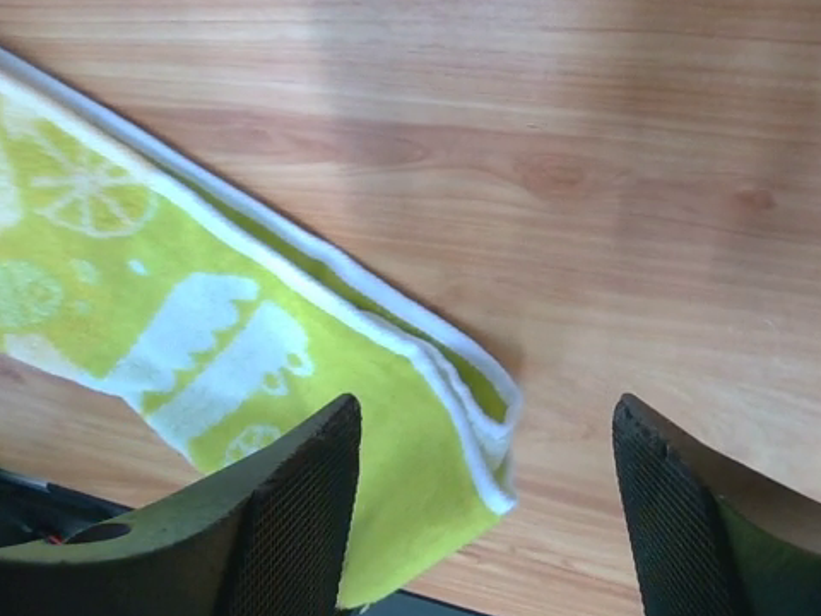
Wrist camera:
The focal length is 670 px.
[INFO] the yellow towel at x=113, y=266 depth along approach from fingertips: 8.5 centimetres
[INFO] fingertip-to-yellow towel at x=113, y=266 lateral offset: Left 13.3 centimetres
